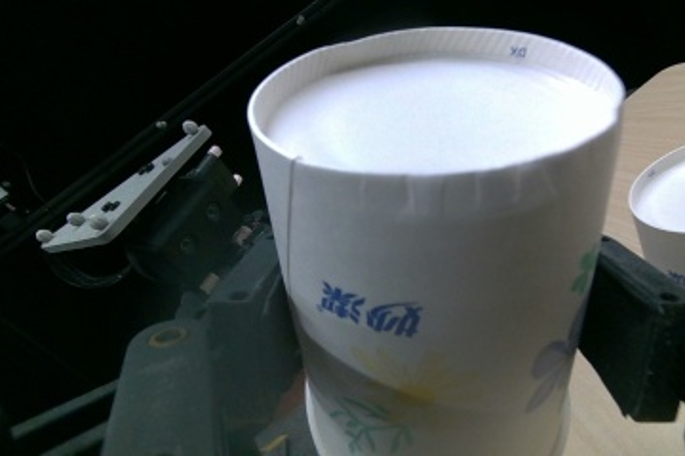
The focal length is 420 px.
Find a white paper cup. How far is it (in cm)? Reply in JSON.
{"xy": [440, 190], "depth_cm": 5.1}
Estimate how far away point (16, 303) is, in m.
1.114
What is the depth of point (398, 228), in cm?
5.5
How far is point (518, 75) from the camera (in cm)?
8.0
